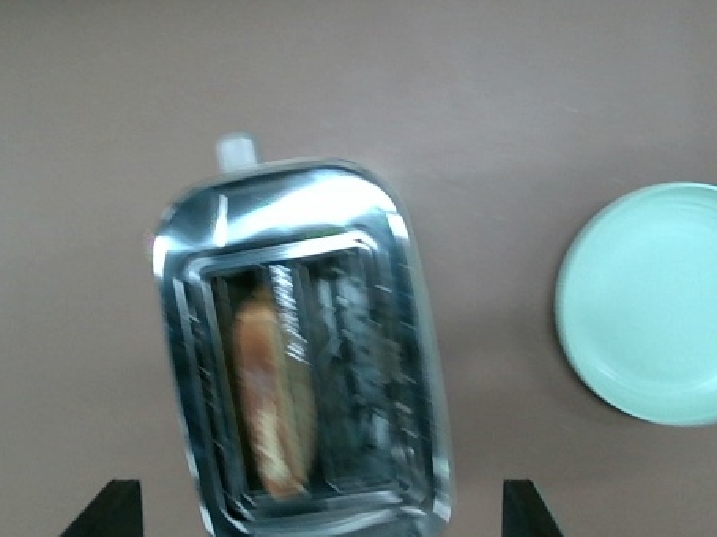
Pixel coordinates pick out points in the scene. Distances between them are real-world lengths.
(1) Straight-line distance, the spot at pixel (78, 185) to the spot at pixel (163, 192)?
Solution: 7.8 centimeters
(2) which one closer to camera, the spot at pixel (317, 493) or the spot at pixel (78, 185)?
Solution: the spot at pixel (317, 493)
(3) How far off is the spot at pixel (579, 54) from whoever took this picture?
Solution: 50.5 centimeters
